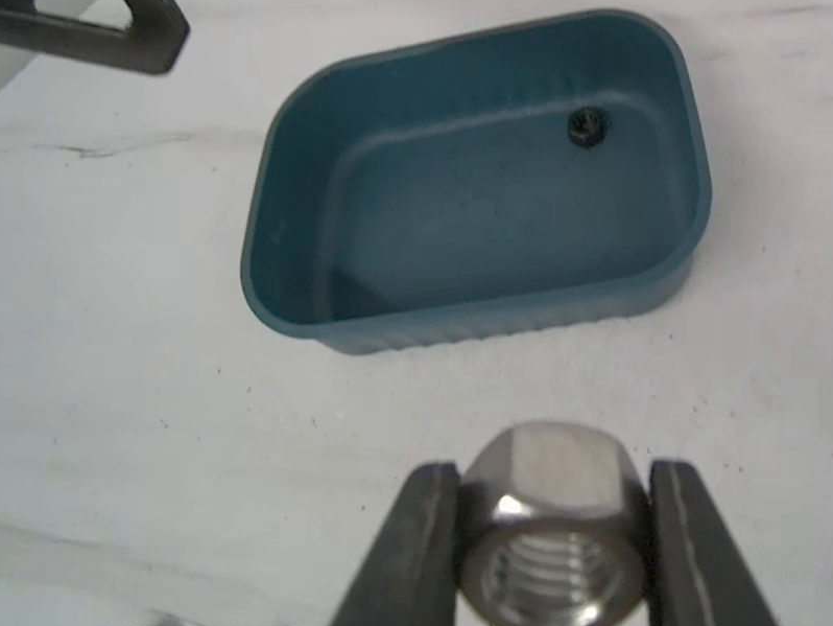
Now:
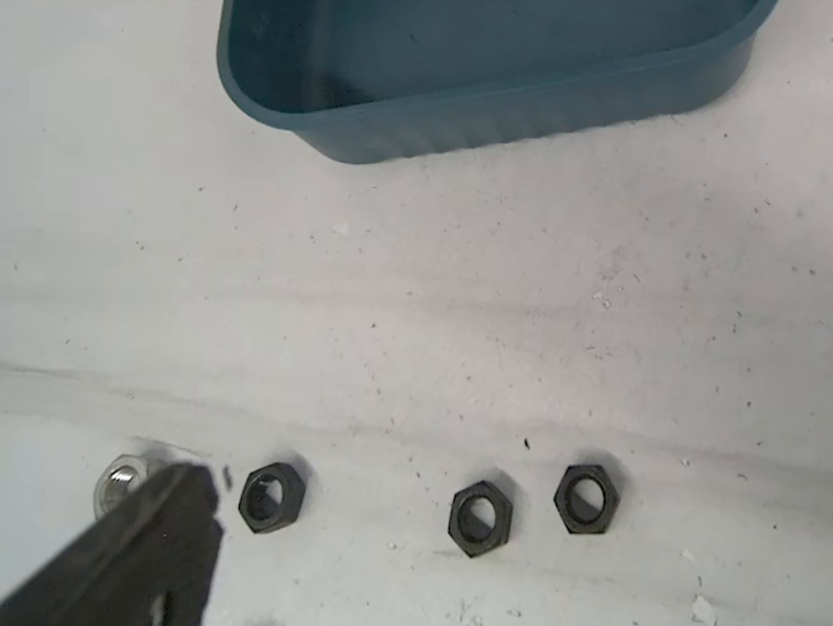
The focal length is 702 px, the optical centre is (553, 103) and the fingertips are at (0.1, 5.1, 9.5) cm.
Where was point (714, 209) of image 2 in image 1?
[659, 406]
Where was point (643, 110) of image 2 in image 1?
[599, 314]
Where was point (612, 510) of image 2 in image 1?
out of view
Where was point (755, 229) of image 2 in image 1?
[693, 426]
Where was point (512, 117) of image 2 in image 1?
[487, 323]
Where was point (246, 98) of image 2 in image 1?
[264, 308]
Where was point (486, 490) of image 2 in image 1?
out of view
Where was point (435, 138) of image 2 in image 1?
[422, 338]
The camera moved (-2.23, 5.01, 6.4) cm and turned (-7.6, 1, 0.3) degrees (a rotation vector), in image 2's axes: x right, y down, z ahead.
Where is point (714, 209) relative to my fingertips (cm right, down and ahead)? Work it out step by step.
In image 1: (659, 406)
Lens distortion: small, but non-square pixels can throw off triangulation
Depth by eye ≈ 30.0 cm
Right of the camera ≈ 6.9 cm
Down from the camera ≈ 4.2 cm
From the fingertips = (right, down, depth) - fingertips = (6.9, 4.2, 30.0) - (0.1, 5.1, 9.5) = (6.8, -0.9, 20.5) cm
Between the fingers? no
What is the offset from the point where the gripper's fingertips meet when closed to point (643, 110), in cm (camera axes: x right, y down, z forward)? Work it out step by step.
In image 1: (599, 314)
Lens distortion: small, but non-square pixels can throw off triangulation
Depth by eye ≈ 31.3 cm
Right of the camera = (x - centre x) · depth / focal length = (643 - 553) · 31.3 / 702 = 4.0 cm
Down from the camera = (y - centre y) · depth / focal length = (110 - 103) · 31.3 / 702 = 0.3 cm
From the fingertips = (right, down, depth) - fingertips = (4.0, 0.3, 31.3) - (0.1, 5.1, 9.5) = (3.9, -4.8, 21.8) cm
Between the fingers? no
